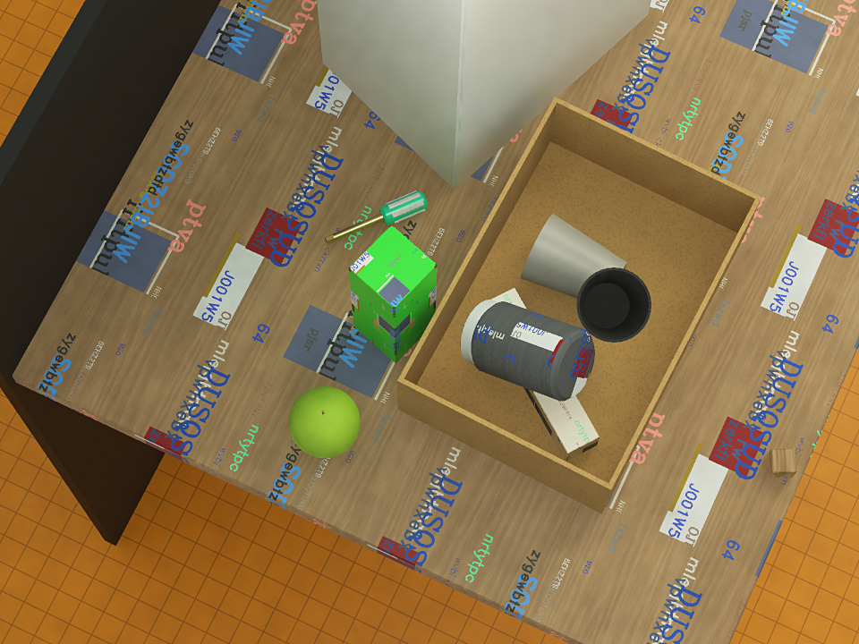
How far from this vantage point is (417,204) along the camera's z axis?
248.9 cm

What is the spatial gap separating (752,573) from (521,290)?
41.8cm

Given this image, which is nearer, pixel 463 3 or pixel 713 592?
pixel 463 3

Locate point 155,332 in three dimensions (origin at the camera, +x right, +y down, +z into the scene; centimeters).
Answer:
(-31.7, 1.2, 246.5)

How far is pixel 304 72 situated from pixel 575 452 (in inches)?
22.43

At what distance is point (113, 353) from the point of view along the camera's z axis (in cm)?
245.7

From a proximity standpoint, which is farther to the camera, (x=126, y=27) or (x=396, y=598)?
(x=396, y=598)

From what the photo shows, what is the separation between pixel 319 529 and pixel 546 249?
1063 millimetres

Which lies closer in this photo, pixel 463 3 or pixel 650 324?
pixel 463 3

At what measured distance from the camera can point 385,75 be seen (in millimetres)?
2409

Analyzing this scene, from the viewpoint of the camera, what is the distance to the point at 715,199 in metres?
2.449

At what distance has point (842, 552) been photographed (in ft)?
10.960

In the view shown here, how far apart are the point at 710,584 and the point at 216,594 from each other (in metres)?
1.140

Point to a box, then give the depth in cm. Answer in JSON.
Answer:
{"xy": [393, 293], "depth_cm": 226.2}

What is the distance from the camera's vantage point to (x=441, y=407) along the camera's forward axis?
7.656ft

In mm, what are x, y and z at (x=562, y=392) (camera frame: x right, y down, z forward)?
(144, 76, 2313)

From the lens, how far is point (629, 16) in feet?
8.307

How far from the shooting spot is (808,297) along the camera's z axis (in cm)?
248.4
